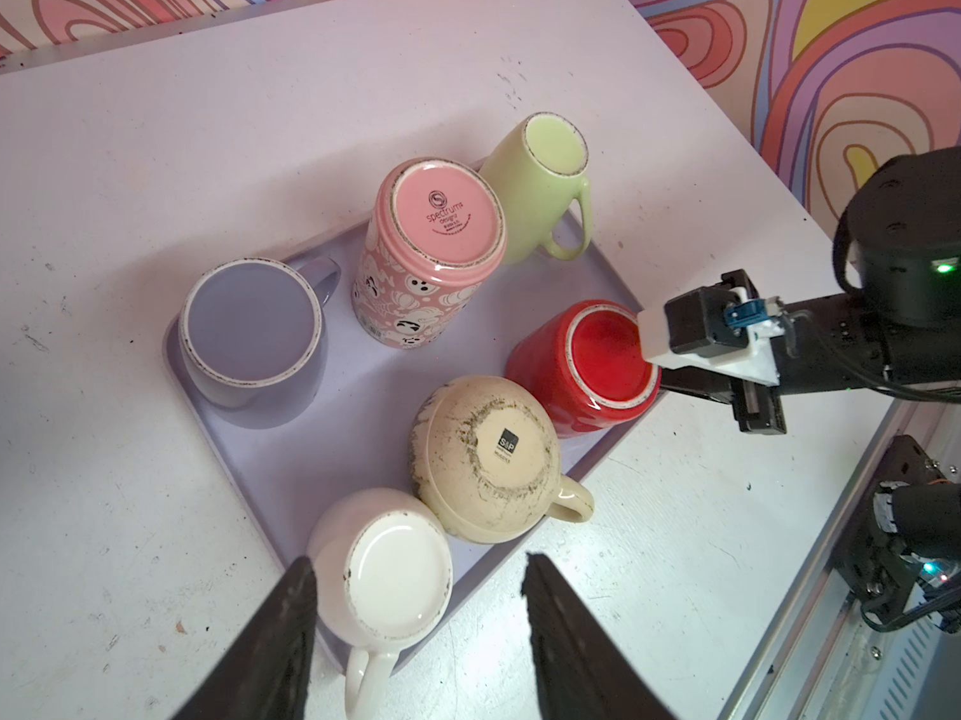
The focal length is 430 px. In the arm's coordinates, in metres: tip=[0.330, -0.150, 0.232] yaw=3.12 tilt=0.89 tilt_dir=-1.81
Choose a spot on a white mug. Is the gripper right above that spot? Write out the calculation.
White mug: pixel (377, 544)
Where the gripper would land: (353, 558)
Gap right in the image ≈ 0.011 m
Gap up in the image ≈ 0.005 m
Image right, in the arm's axes = (cos(yaw), sin(yaw)) = (cos(3.12), sin(3.12)) = (-1.000, 0.022)
Image up, in the arm's axes = (-sin(yaw), cos(yaw)) = (-0.022, -1.000)
Move = gap right × image right + gap up × image up = 0.011 × (-1.000, 0.022) + 0.005 × (-0.022, -1.000) = (-0.011, -0.005) m
Target = tip + move = (0.330, -0.150) + (-0.011, -0.005) = (0.319, -0.155) m
Length of the move = √((-0.011)² + (-0.005)²) = 0.012 m
Lined up (within 0.02 m)? 0.012 < 0.02, so yes
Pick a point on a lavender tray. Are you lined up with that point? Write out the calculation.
Lavender tray: pixel (293, 467)
Where the gripper would land: (353, 558)
Gap right in the image ≈ -0.032 m
Gap up in the image ≈ 0.050 m
Image right, in the arm's axes = (cos(yaw), sin(yaw)) = (cos(3.12), sin(3.12)) = (-1.000, 0.022)
Image up, in the arm's axes = (-sin(yaw), cos(yaw)) = (-0.022, -1.000)
Move = gap right × image right + gap up × image up = -0.032 × (-1.000, 0.022) + 0.050 × (-0.022, -1.000) = (0.031, -0.051) m
Target = tip + move = (0.330, -0.150) + (0.031, -0.051) = (0.361, -0.201) m
Length of the move = √(0.031² + (-0.051)²) = 0.060 m
Lined up (within 0.02 m)? 0.060 ≥ 0.02, so no
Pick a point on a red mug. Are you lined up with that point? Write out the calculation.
Red mug: pixel (581, 367)
Where the gripper would land: (353, 558)
Gap right in the image ≈ 0.148 m
Gap up in the image ≈ 0.105 m
Image right, in the arm's axes = (cos(yaw), sin(yaw)) = (cos(3.12), sin(3.12)) = (-1.000, 0.022)
Image up, in the arm's axes = (-sin(yaw), cos(yaw)) = (-0.022, -1.000)
Move = gap right × image right + gap up × image up = 0.148 × (-1.000, 0.022) + 0.105 × (-0.022, -1.000) = (-0.150, -0.102) m
Target = tip + move = (0.330, -0.150) + (-0.150, -0.102) = (0.180, -0.252) m
Length of the move = √((-0.150)² + (-0.102)²) = 0.181 m
Lined up (within 0.02 m)? 0.181 ≥ 0.02, so no
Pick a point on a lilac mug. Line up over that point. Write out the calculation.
Lilac mug: pixel (250, 324)
Where the gripper would land: (353, 558)
Gap right in the image ≈ -0.061 m
Gap up in the image ≈ 0.111 m
Image right, in the arm's axes = (cos(yaw), sin(yaw)) = (cos(3.12), sin(3.12)) = (-1.000, 0.022)
Image up, in the arm's axes = (-sin(yaw), cos(yaw)) = (-0.022, -1.000)
Move = gap right × image right + gap up × image up = -0.061 × (-1.000, 0.022) + 0.111 × (-0.022, -1.000) = (0.059, -0.112) m
Target = tip + move = (0.330, -0.150) + (0.059, -0.112) = (0.389, -0.262) m
Length of the move = √(0.059² + (-0.112)²) = 0.127 m
Lined up before the move (within 0.02 m)? 0.127 ≥ 0.02, so no
